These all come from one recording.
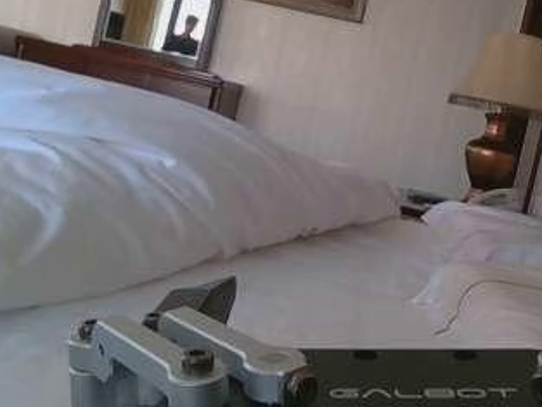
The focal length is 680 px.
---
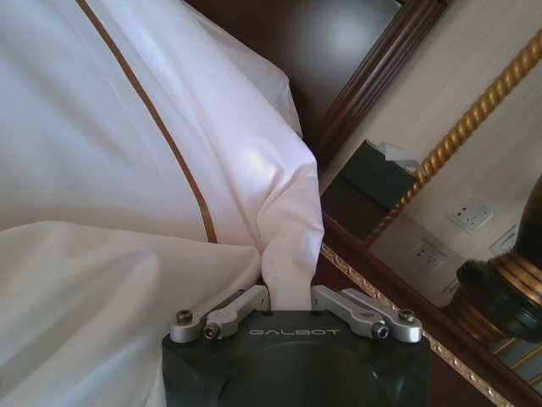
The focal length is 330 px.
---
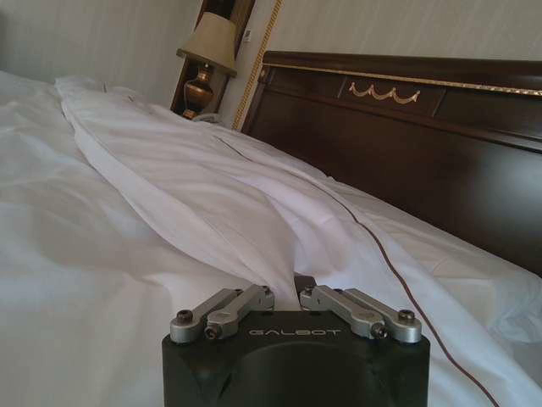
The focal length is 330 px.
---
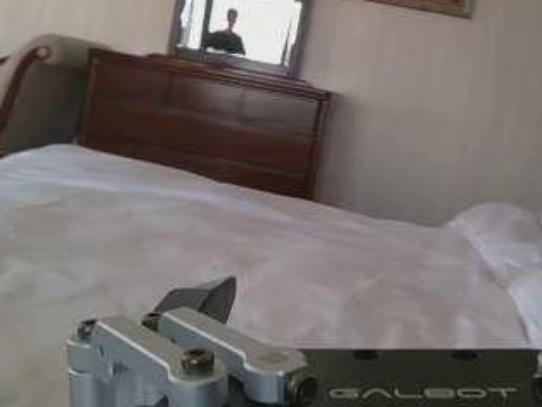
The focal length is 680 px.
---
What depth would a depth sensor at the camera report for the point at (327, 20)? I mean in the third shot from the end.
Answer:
0.8 m, roughly.
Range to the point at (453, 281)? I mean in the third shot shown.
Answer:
About 0.6 m.
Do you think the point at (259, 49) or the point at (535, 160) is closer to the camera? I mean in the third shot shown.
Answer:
The point at (535, 160) is nearer.
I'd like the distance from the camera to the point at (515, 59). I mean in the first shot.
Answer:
2.5 m, roughly.
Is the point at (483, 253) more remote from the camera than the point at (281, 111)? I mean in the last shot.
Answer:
no
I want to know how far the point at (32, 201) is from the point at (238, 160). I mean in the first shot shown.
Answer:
I get 0.4 m.
